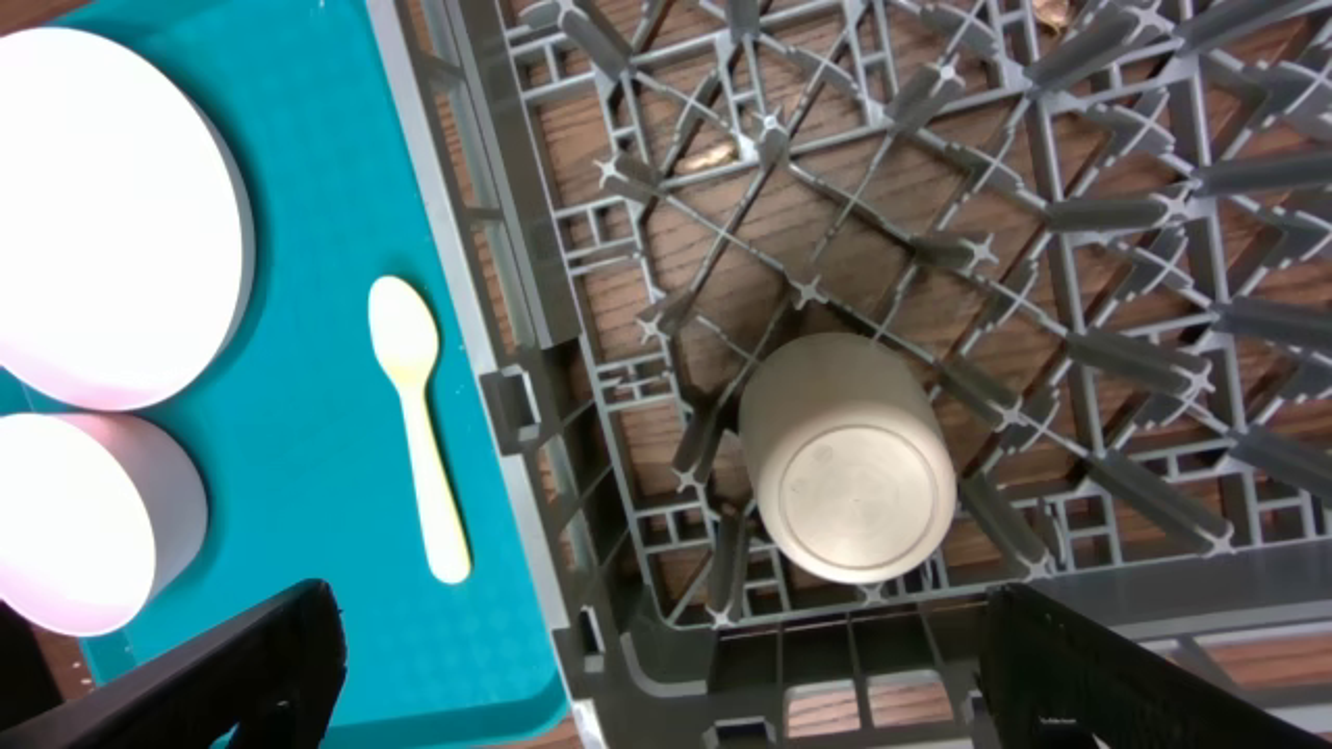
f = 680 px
### From the camera, how far is the yellow spoon near [404, 336] in inches? Use a full sentence.
The camera sees the yellow spoon near [404, 336] at a depth of 12.8 inches.

### Is the breadth of the cup near [854, 479] smaller than 4 inches?
yep

### Pick the nearer of the cup near [854, 479] and the grey dish rack near [692, 648]. Use a full sentence.
Of the cup near [854, 479] and the grey dish rack near [692, 648], the lower depth value goes to the cup.

